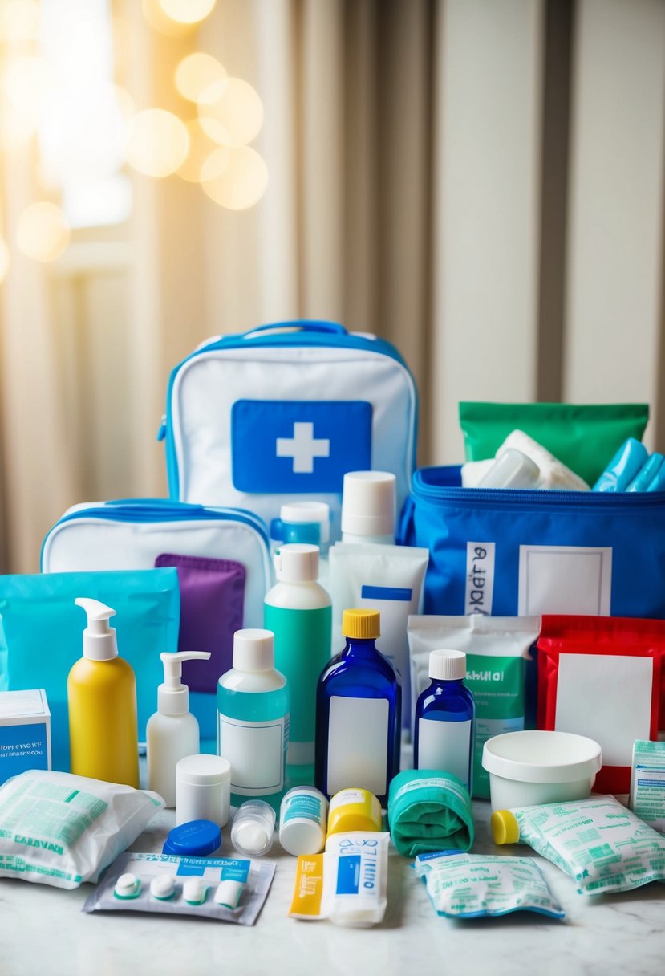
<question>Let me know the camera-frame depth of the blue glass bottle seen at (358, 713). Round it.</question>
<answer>Around 109 cm.</answer>
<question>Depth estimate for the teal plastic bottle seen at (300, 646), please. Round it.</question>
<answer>The camera is 115 cm from the teal plastic bottle seen at (300, 646).</answer>
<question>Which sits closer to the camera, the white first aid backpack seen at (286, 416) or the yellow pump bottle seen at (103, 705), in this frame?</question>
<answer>The yellow pump bottle sits closer.</answer>
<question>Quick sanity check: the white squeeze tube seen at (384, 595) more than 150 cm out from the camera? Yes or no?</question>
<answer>No.</answer>
